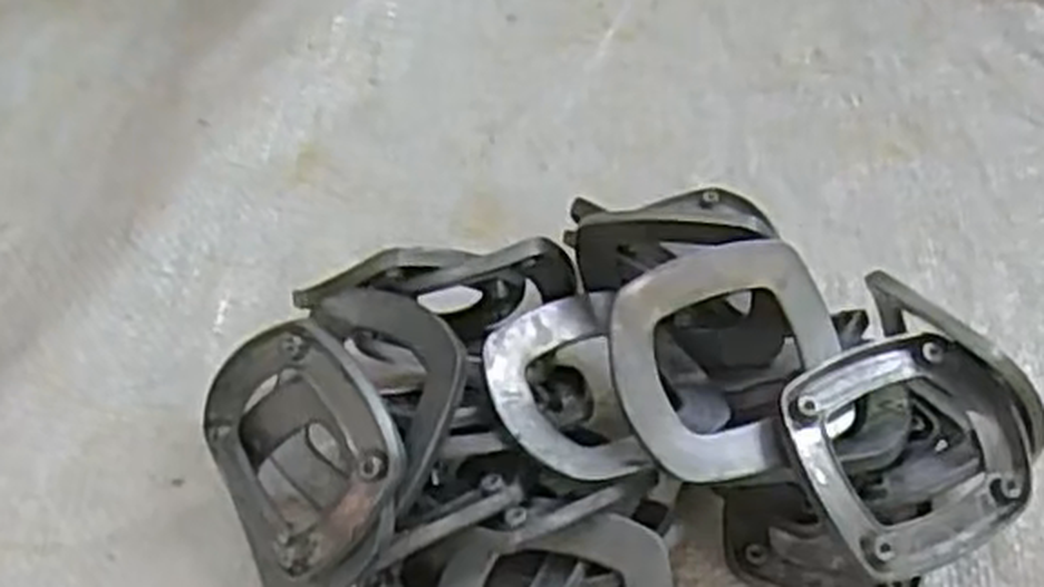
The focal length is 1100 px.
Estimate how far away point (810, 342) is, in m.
0.280
